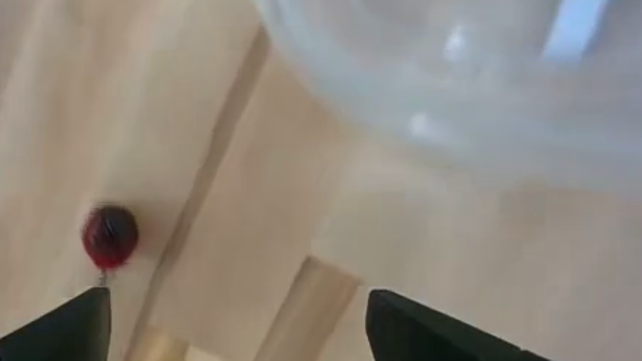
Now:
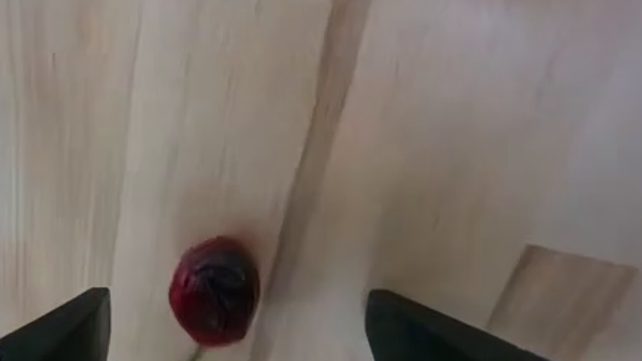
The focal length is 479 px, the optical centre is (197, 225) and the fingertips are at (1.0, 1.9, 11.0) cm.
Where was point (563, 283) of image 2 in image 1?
[323, 283]
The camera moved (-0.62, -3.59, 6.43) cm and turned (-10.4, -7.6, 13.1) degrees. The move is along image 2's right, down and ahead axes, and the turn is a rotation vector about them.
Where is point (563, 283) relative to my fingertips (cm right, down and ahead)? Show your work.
In image 1: (323, 283)
Lens distortion: small
With the camera's turn undone = (323, 283) rotated by (10.4, 7.6, -13.1) degrees = (394, 158)
Parallax in x = 394 - 563 = -169 px
Pixels from centre = 394 - 197 = 197 px
Depth = (focal length × move right - pixels from centre × move ahead) / parallax = (479 × (-0.62) - 197 × 6.43) / (-169) = (-296.98 - 1266.71) / (-169) = -1563.69 / (-169) = 9.3 cm
Right of the camera = (x - centre x) × depth / focal length = (563 - 197) × 9.3 / 479 = 7.1 cm
Down from the camera = (y - centre y) × depth / focal length = (283 - 225) × 9.3 / 479 = 1.1 cm
Offset = (right, down, depth) - fingertips = (7.1, 1.1, 9.3) - (1.0, 1.9, 11.0) = (6.1, -0.8, -1.7) cm
Between the fingers? no
